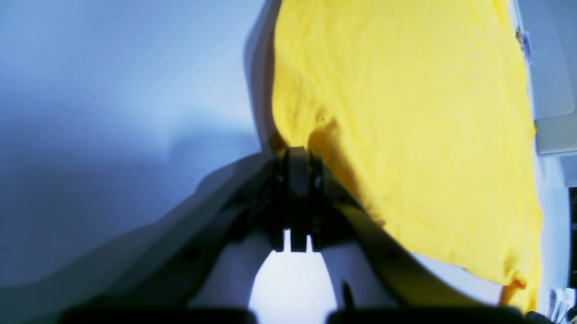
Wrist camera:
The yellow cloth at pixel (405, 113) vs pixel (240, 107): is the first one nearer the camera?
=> no
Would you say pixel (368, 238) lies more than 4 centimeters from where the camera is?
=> yes
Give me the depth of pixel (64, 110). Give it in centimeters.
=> 7.9 centimeters
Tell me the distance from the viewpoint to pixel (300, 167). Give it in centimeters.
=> 9.8 centimeters
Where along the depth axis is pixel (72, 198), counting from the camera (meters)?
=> 0.079 meters
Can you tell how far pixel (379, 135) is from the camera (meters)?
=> 0.182 meters
